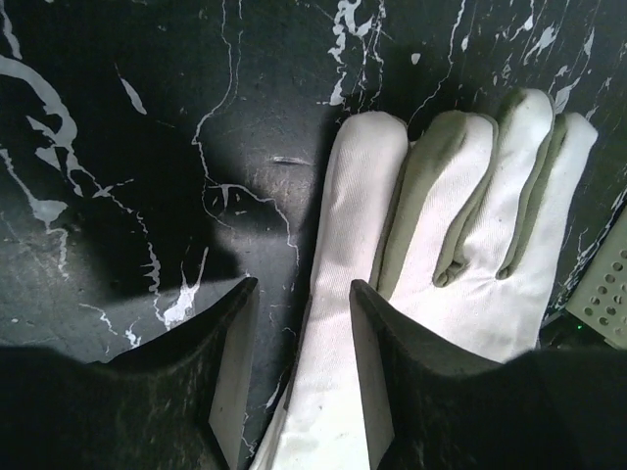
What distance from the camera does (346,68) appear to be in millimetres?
132

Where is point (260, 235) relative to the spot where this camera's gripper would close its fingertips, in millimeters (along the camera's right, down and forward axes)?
(-17, -20, 1)

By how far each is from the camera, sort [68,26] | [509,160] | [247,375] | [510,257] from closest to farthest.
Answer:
[68,26], [247,375], [509,160], [510,257]

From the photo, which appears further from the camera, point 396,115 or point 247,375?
point 396,115

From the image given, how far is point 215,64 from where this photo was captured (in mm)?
110

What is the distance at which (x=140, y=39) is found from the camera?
9.7 centimetres

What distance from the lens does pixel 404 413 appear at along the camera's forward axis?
2.56 inches

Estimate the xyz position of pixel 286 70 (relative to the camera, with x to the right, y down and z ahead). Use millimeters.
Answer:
(-6, -54, 122)

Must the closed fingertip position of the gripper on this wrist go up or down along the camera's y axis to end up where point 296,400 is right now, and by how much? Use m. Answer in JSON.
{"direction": "down", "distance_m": 0.063}

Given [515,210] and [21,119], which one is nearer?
[21,119]

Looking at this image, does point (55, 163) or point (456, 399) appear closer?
point (456, 399)

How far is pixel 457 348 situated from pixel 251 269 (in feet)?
0.31

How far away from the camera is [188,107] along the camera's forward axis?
0.11 meters

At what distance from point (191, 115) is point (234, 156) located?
2.0 centimetres

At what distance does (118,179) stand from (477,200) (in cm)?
13.0

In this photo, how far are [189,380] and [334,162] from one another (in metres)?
0.10

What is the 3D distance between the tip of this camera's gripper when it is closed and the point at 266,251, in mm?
21

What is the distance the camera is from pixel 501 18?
0.16m

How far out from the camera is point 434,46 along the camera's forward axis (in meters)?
0.15

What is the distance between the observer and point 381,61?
138 millimetres

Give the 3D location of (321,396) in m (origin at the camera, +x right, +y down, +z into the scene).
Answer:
(0.008, 0.080, 0.195)

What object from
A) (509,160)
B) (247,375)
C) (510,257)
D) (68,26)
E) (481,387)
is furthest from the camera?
(510,257)

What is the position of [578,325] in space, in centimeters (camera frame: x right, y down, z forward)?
(31.1, 9.9, 43.3)

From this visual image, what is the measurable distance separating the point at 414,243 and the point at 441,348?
79 millimetres

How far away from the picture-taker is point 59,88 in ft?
0.31

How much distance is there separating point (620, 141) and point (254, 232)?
0.30 meters

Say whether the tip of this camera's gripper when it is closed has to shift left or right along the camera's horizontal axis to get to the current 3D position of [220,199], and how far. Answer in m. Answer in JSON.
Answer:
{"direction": "left", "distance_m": 0.029}
